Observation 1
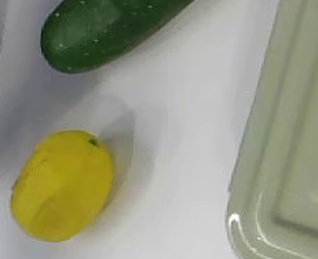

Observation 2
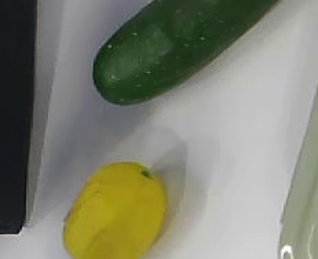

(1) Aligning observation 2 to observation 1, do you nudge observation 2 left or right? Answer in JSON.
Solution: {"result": "left"}
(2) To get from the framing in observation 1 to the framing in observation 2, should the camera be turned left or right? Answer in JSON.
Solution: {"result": "left"}
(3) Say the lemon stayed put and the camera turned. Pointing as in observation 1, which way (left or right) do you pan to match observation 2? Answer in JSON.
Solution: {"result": "left"}
